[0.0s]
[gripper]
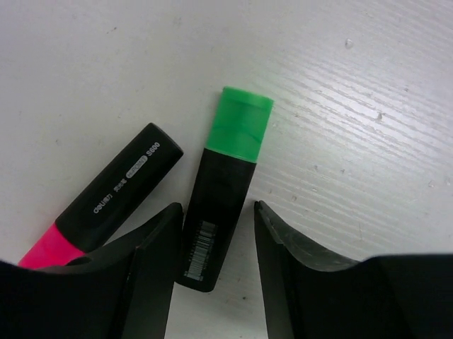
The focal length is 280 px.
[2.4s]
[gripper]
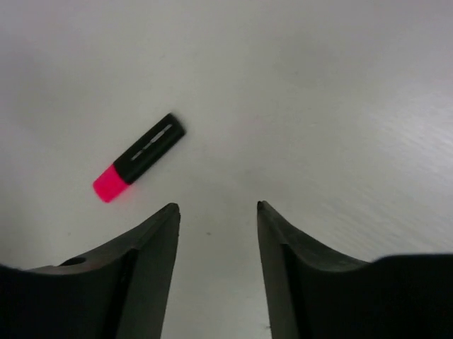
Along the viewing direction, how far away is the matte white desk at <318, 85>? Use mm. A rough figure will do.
204 mm
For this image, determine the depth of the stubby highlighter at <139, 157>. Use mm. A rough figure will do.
244 mm
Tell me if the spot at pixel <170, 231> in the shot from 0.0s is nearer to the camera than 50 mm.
No
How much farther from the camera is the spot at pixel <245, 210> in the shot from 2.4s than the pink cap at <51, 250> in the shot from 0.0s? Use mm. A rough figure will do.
85 mm
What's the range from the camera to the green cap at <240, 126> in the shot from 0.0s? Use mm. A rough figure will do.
135 mm
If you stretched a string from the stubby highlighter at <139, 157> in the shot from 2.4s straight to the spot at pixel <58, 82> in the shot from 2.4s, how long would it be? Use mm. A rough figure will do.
141 mm
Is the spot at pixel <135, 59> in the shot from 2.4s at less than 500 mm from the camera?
Yes
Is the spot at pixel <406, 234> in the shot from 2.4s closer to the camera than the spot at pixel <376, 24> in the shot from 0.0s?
No
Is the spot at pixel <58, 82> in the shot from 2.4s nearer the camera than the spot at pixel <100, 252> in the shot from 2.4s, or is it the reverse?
The spot at pixel <100, 252> in the shot from 2.4s
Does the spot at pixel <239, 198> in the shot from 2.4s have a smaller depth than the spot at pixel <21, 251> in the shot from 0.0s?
No
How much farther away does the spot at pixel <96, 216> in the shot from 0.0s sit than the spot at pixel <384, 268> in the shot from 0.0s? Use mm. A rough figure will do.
107 mm
